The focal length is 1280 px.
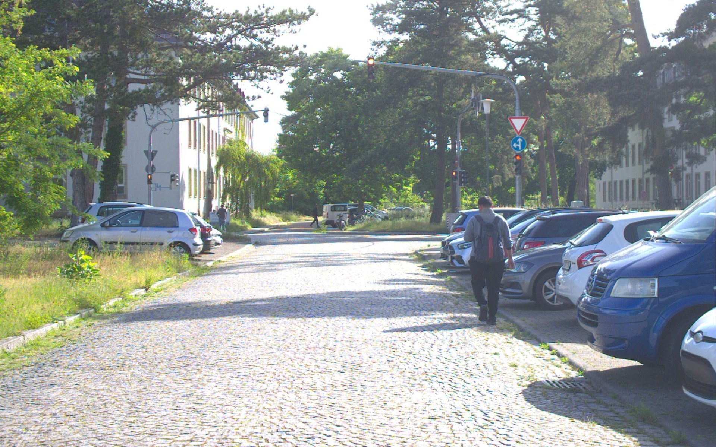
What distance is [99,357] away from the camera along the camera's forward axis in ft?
43.7

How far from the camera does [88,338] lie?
15.8 m

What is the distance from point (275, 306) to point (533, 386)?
822 cm

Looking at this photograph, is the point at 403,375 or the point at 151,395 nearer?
the point at 151,395

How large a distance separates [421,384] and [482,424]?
2.08m

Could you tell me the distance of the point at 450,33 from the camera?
77.0 meters

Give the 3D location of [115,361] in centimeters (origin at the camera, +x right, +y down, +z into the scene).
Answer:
(-241, 142, 1279)

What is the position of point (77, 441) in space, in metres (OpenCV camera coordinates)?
(-1.84, 1.46, 8.45)

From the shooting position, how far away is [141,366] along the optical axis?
12.4 meters

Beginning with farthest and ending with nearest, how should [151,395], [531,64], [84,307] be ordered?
1. [531,64]
2. [84,307]
3. [151,395]

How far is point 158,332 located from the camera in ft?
52.0

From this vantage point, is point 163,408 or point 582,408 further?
point 582,408

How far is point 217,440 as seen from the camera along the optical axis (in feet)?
27.6

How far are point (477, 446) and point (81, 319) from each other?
10.1 metres

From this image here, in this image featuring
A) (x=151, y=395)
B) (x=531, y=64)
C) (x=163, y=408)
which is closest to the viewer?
(x=163, y=408)

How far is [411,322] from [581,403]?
251 inches

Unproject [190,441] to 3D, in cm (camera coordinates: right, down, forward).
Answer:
(-109, 146, 839)

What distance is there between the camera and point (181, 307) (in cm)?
1977

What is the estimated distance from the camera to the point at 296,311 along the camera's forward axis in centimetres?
1825

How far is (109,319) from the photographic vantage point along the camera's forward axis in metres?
18.1

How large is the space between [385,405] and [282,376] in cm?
170

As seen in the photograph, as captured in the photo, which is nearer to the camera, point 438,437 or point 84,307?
point 438,437

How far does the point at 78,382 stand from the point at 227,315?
6.68 m
